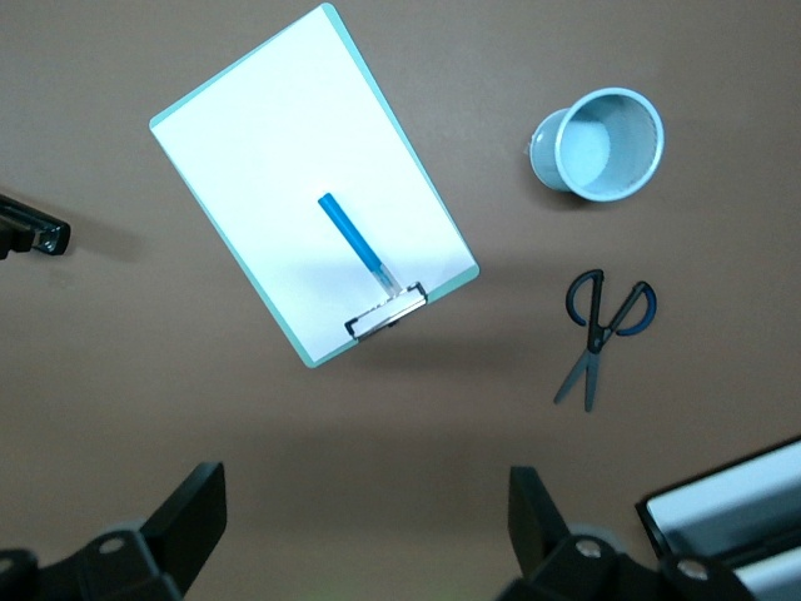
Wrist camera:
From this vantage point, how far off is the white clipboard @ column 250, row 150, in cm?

Roughly 49.6 centimeters

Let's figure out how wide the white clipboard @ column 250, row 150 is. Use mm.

Roughly 220 millimeters

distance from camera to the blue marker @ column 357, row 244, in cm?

Roughly 50.1 centimeters

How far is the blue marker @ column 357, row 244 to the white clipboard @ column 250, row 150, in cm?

Roughly 14.6 centimeters

